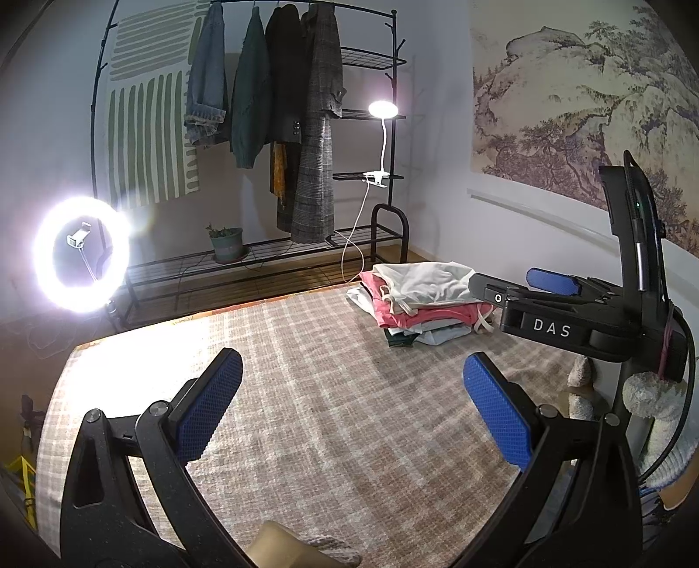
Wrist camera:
What's the z-distance of the point at (231, 242) from the camera? (in metres) A rough figure will do. Format: JSON
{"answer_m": 1.02}
Is the plaid-covered table at (305, 385) or is the point at (275, 80) the farther one from the camera? Format: JSON
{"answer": "point at (275, 80)"}
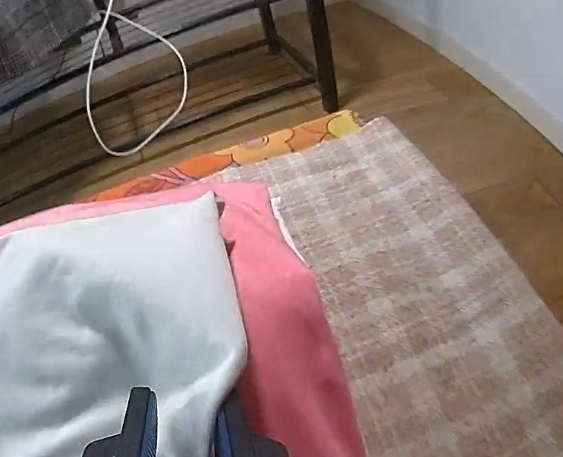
What's the z-distance of the beige checked blanket at (460, 324) from the camera? (in metres) A rough figure will do. Format: JSON
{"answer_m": 0.22}
Is the point at (246, 89) or is the point at (293, 357) the farther one from the camera? Format: JSON
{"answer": "point at (246, 89)"}
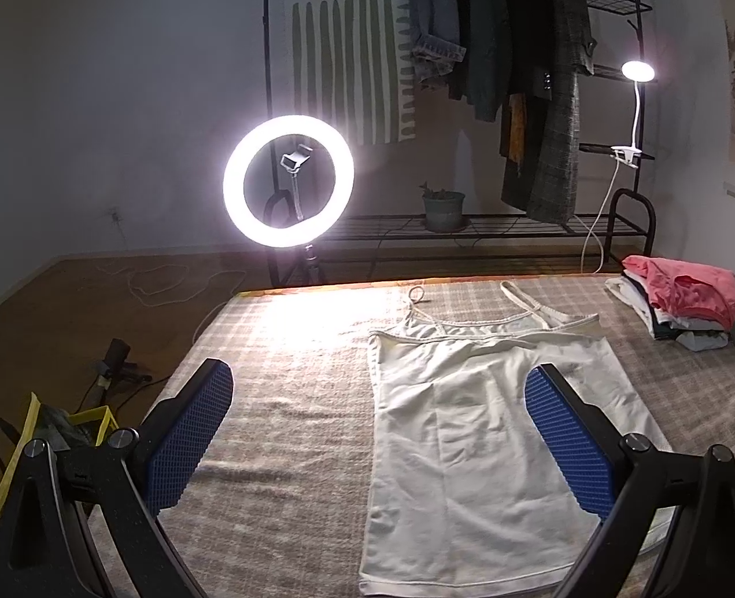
What's the z-distance of the plaid blanket at (281, 418) from the camera? (in metres) A rough figure will do. Format: JSON
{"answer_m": 0.43}
Is the white camisole at (490, 447) or is the clothes rack at (490, 70) the farther one from the camera? Format: JSON
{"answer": "clothes rack"}
